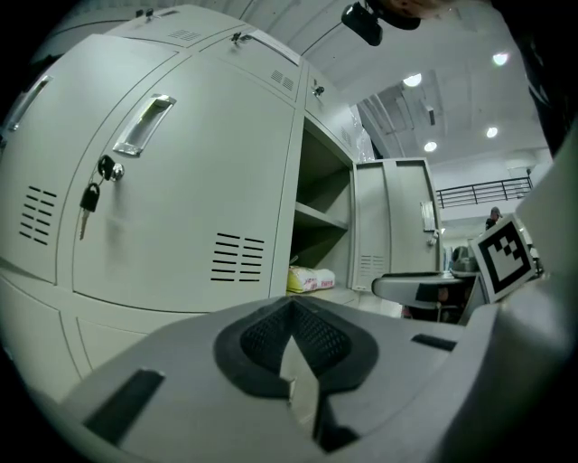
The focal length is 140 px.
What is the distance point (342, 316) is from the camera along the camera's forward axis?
73 millimetres

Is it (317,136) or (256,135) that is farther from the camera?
(317,136)

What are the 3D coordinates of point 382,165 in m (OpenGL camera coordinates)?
(0.308, 0.216, -0.378)

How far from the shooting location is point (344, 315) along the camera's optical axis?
7.6cm

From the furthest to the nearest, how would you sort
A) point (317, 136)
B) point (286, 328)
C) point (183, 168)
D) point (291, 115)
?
1. point (317, 136)
2. point (291, 115)
3. point (183, 168)
4. point (286, 328)

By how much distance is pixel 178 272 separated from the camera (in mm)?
122

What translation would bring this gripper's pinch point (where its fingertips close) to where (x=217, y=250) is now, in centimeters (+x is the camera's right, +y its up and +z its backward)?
(-9.6, 2.9, -4.3)

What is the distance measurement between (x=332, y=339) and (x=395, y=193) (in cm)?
44.4

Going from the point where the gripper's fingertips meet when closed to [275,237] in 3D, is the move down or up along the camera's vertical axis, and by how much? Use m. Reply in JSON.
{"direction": "up", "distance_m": 0.043}

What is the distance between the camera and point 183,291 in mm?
123

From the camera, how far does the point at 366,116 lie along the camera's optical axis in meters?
2.928

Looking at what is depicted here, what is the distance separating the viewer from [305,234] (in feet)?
2.054

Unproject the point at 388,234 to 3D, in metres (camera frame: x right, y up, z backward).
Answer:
(0.284, -0.011, -0.343)

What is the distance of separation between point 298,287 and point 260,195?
0.200 metres

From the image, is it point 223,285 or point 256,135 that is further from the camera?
point 256,135

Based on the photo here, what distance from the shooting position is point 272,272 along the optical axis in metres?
0.198

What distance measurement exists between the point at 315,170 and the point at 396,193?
1.016ft

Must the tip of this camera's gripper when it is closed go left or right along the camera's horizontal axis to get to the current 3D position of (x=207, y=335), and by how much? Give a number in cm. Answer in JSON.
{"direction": "left", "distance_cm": 5.0}

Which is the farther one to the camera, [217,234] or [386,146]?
[386,146]

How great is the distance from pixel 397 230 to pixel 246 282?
1.326 feet

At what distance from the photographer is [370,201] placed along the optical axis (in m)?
0.388

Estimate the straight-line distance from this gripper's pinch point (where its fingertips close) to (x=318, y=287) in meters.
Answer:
0.227

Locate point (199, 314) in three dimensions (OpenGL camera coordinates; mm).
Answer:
(-108, -100, -129)

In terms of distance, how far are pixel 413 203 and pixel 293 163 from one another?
374mm

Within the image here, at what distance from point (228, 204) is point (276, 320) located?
0.144 meters

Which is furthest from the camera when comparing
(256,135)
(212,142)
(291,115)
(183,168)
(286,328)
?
(291,115)

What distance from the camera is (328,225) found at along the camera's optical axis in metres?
0.449
